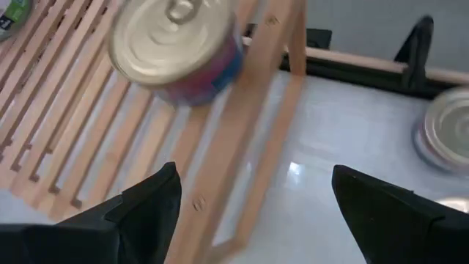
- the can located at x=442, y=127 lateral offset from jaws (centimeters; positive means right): 20
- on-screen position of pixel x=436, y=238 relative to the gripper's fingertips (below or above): below
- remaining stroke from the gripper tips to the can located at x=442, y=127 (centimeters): 14
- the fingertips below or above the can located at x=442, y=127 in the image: below
